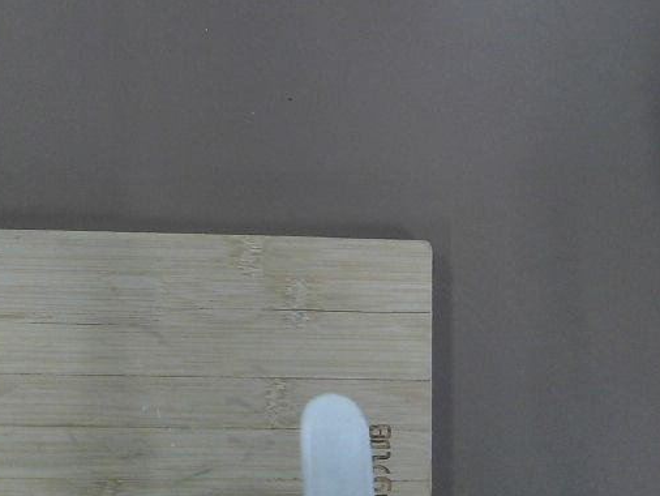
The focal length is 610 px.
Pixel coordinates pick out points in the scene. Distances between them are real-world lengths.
If I drew a straight line from pixel 522,149 to pixel 24,483, how long would it be? -> ~28.2 cm
From the camera, how far is pixel 399,77? -> It's 30.7 cm away.
camera to pixel 522,149 distance pls -> Maybe 31.2 cm.
What's the distance to pixel 24,483 from the camera position? -> 26.2 cm, roughly.
What's the depth of pixel 294,235 in this frame? -> Maybe 29.6 cm.
Depth to pixel 141,116, please. -> Close to 29.1 cm.
